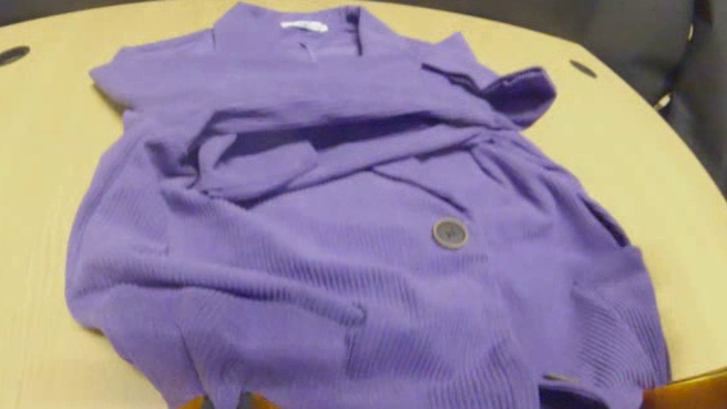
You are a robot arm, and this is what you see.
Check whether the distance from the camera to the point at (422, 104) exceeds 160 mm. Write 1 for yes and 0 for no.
1
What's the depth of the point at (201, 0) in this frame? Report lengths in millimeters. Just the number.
546
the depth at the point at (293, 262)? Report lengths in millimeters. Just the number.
223
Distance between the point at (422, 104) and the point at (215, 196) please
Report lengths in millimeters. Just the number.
180
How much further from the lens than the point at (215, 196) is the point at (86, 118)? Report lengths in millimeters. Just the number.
56
